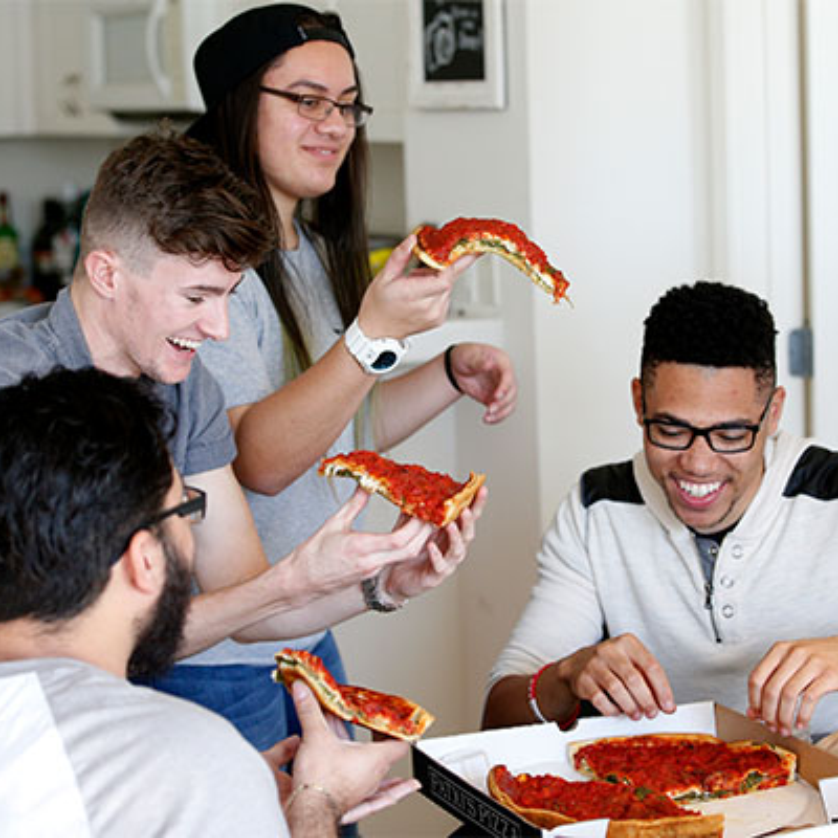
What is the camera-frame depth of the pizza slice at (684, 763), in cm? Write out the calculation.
Edge pixels: (573, 765), (797, 765)
Physical size across the view ≈ 27.2 cm
Size in the image = 797 − 573 = 224 px
Focal length ≈ 1520 px
Distance from the camera = focal length × physical size ÷ size in the image = 1520 × 27.2 ÷ 224 = 184.6 cm
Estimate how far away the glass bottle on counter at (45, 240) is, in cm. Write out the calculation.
Edge pixels: (49, 197), (45, 301)
Physical size across the view ≈ 38.5 cm
Size in the image = √((49 − 45)² + (301 − 197)²) = 104 px
Distance from the camera = focal length × physical size ÷ size in the image = 1520 × 38.5 ÷ 104 = 562.7 cm
